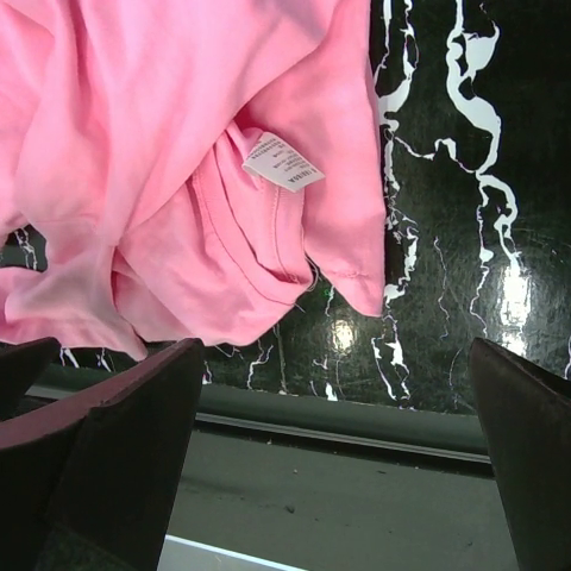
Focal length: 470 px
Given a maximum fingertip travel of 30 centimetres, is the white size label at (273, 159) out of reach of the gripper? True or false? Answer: False
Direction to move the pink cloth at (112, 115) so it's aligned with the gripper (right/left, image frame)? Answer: right
